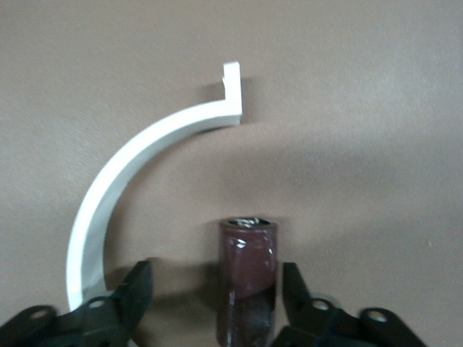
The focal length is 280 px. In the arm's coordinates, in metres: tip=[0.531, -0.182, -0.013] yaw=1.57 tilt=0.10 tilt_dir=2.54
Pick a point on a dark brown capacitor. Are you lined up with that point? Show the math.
Dark brown capacitor: pixel (248, 278)
Where the gripper would land: (216, 282)
Offset right in the picture ≈ 0.016 m
Offset up in the picture ≈ 0.015 m
Picture right, in the arm's axes = (cos(yaw), sin(yaw)) = (cos(1.57), sin(1.57)) = (0.001, 1.000)
Picture up, in the arm's axes = (-sin(yaw), cos(yaw)) = (-1.000, 0.001)
Move = offset right × picture right + offset up × picture up = 0.016 × (0.001, 1.000) + 0.015 × (-1.000, 0.001) = (-0.015, 0.016) m
Goal = tip + move = (0.531, -0.182) + (-0.015, 0.016) = (0.516, -0.166) m
Length of the move = √((-0.015)² + 0.016²) = 0.022 m
Lined up (within 0.02 m)? 0.022 ≥ 0.02, so no
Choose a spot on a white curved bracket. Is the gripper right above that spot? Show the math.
White curved bracket: pixel (108, 195)
Where the gripper would land: (216, 282)
Offset right in the picture ≈ -0.050 m
Offset up in the picture ≈ 0.055 m
Picture right, in the arm's axes = (cos(yaw), sin(yaw)) = (cos(1.57), sin(1.57)) = (0.001, 1.000)
Picture up, in the arm's axes = (-sin(yaw), cos(yaw)) = (-1.000, 0.001)
Move = offset right × picture right + offset up × picture up = -0.050 × (0.001, 1.000) + 0.055 × (-1.000, 0.001) = (-0.055, -0.050) m
Goal = tip + move = (0.531, -0.182) + (-0.055, -0.050) = (0.476, -0.232) m
Length of the move = √((-0.055)² + (-0.050)²) = 0.074 m
Lined up (within 0.02 m)? 0.074 ≥ 0.02, so no
